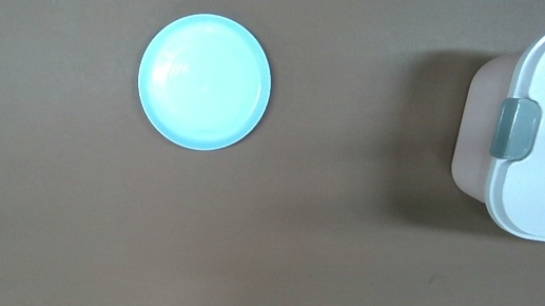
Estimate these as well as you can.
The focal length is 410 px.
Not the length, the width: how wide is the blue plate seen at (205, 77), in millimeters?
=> 186 mm
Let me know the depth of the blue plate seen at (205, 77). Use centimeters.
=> 58.0 cm
